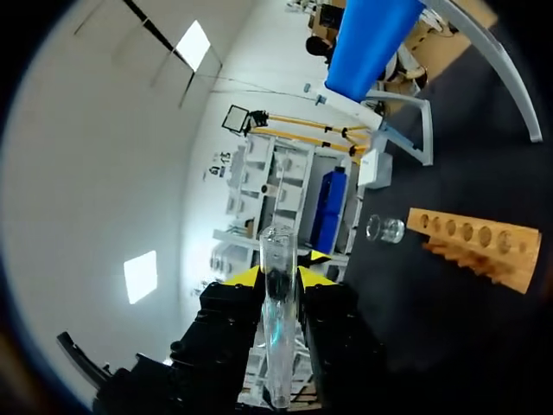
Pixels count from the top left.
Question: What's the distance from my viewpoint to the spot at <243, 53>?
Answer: 236.2cm

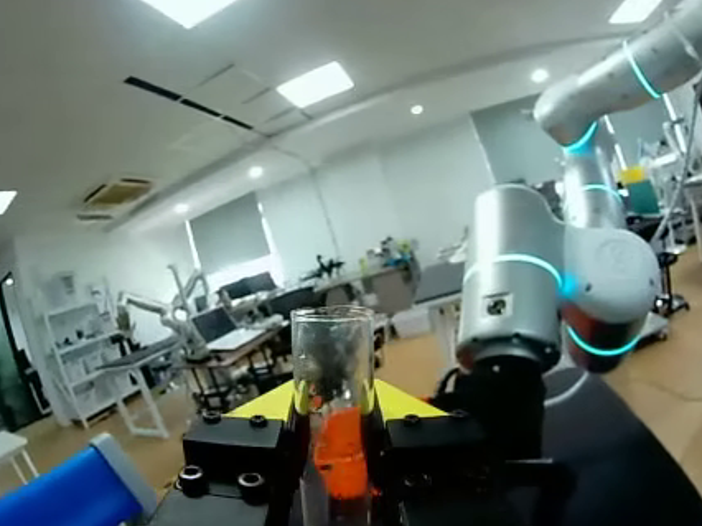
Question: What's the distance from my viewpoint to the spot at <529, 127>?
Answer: 454.1cm

